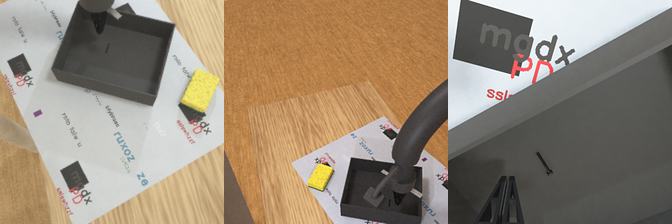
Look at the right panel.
Would you say the spot at pixel <537, 223> lies more than 27 centimetres from where the camera is?
no
Distance from camera to the spot at pixel <582, 114>: does it exceed 7 centimetres?
yes
how far between the bolt at <549, 171> and the spot at pixel <667, 48>
Use centimetres. Just the number.
13.4
Tell me the depth offset from the bin at <592, 137> to the spot at pixel <574, 215>. Use centimetres. Just the number.
2.8
What's the depth to the spot at pixel <655, 152>? Use centimetres. Just the number.
19.2
What distance separates the bolt at <549, 171> from the camera? Use centimetres. Just the number.
17.9
